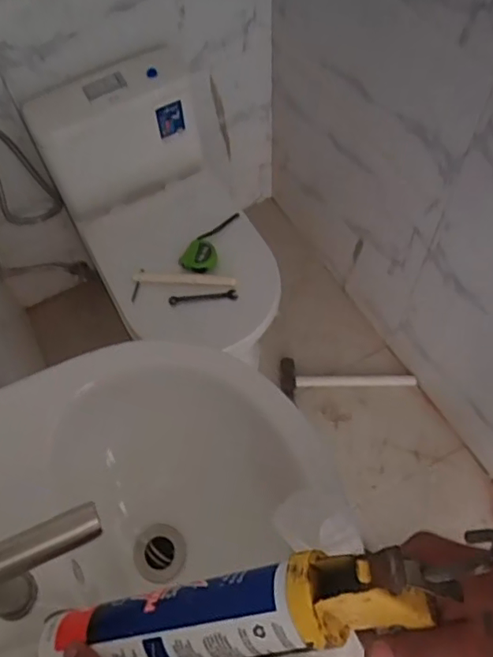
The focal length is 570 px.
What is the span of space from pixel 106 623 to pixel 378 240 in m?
1.173

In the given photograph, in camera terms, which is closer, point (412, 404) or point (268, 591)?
point (268, 591)

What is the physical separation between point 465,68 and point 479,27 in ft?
0.266

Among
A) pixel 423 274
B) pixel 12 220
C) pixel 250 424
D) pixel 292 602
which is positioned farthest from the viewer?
pixel 12 220

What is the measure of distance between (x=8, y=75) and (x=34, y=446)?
938 millimetres

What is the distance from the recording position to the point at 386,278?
1503 millimetres

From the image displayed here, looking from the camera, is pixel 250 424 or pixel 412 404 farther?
pixel 412 404

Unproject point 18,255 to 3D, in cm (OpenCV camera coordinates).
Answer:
(-65.2, -20.7, 158.1)

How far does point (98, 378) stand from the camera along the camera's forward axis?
62.6cm

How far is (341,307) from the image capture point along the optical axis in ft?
5.844

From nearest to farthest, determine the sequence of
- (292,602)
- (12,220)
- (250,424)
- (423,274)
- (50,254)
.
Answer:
1. (292,602)
2. (250,424)
3. (423,274)
4. (12,220)
5. (50,254)

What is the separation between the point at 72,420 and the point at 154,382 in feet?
0.320

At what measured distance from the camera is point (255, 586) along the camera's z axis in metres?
0.370

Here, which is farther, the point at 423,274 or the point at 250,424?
the point at 423,274

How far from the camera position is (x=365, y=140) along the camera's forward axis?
1.300 m

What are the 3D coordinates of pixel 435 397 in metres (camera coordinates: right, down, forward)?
(0.481, 0.174, 1.519)

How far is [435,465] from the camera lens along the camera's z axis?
1470 mm

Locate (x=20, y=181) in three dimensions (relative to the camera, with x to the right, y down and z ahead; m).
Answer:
(-0.580, -0.376, 1.406)

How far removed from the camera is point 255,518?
616 millimetres

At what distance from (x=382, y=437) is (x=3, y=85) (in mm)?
1259

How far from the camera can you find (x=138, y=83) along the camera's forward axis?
1.251 metres

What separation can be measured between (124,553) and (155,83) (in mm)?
1027

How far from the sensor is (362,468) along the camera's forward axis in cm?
153.8
